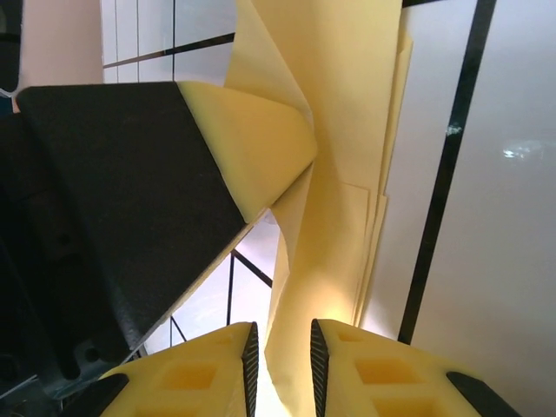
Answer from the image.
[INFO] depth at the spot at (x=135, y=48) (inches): 12.0
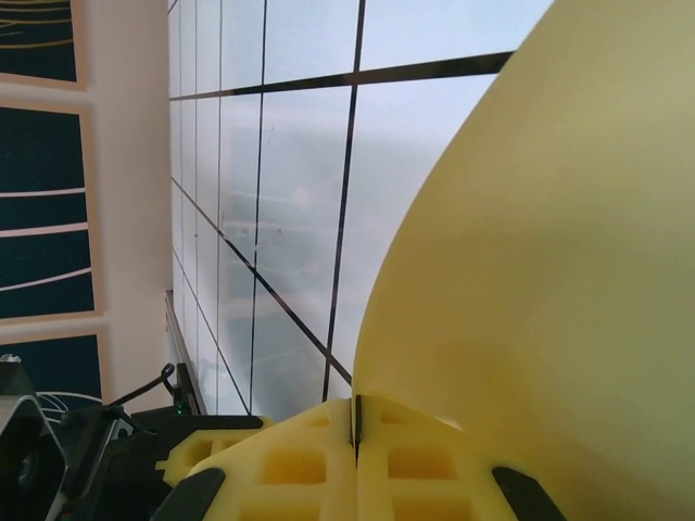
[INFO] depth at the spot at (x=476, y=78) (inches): 3.6
